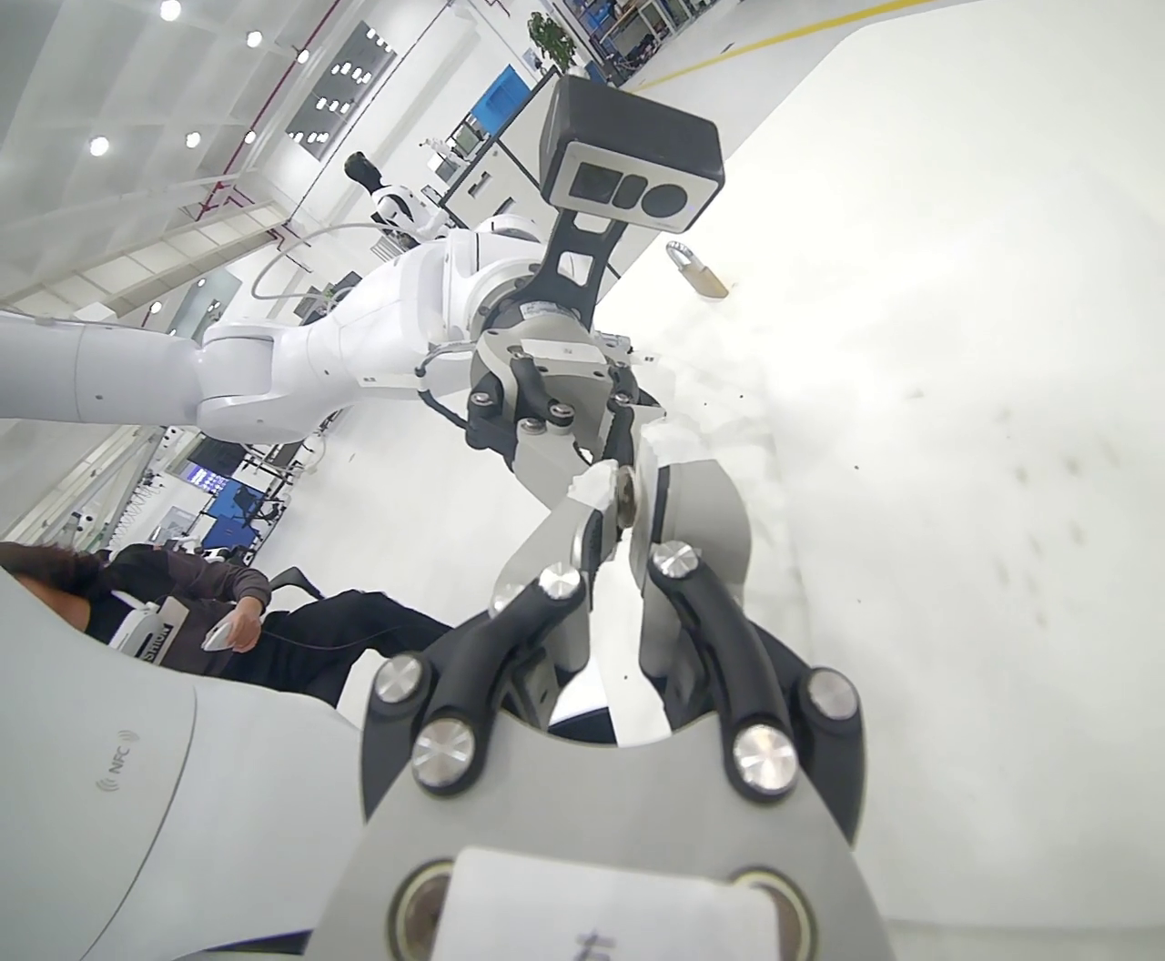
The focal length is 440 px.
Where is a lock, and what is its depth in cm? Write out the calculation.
Pixel: (693, 268)
Opposite edges: (667, 244), (721, 298)
Apparent size = √((721 − 667)² + (298 − 244)²) = 76 px
True size ≈ 6.9 cm
Depth = focal length × true size ÷ apparent size = 440 × 6.9 ÷ 76 = 39.9 cm
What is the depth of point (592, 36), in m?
4.520
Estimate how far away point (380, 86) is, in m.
4.701
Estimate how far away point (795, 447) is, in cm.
25.6
